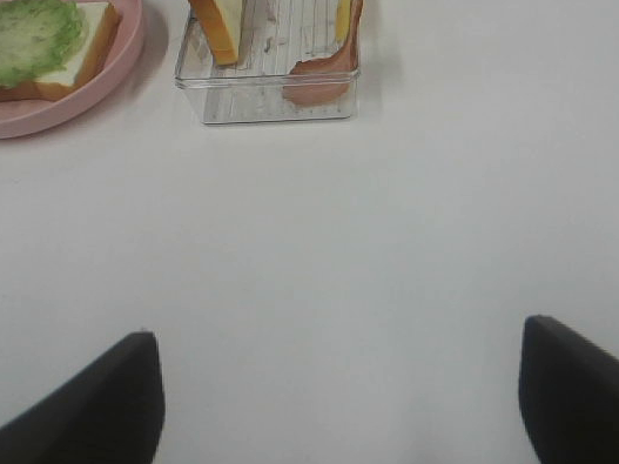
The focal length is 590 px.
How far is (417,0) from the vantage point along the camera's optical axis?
513 millimetres

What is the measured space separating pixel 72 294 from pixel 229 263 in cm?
10.0

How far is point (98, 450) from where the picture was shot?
93 millimetres

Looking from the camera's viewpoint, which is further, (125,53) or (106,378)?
(125,53)

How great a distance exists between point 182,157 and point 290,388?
0.195 metres

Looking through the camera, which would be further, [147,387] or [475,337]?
[475,337]

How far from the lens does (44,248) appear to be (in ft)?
1.325

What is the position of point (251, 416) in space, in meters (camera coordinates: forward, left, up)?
(0.329, 0.031, -0.101)

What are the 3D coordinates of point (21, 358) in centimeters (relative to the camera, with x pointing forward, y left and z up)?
(36.2, 17.1, -7.5)

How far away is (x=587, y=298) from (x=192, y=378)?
236 mm

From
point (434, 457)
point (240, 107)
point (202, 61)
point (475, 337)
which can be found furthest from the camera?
point (202, 61)

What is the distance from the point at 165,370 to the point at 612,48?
409mm

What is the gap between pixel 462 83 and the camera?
45.3cm

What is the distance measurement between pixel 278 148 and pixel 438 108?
0.125 metres

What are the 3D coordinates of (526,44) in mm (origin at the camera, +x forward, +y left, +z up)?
(470, -177, 153)

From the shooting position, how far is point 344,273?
371 mm

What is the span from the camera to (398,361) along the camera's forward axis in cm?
33.7

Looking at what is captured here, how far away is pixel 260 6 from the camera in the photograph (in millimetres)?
530

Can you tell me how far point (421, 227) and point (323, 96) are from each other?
4.85 inches

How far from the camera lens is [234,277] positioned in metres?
0.378

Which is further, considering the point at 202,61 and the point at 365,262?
the point at 202,61

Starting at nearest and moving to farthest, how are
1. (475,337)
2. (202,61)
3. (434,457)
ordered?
(434,457) < (475,337) < (202,61)

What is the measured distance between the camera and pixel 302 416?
0.326 meters
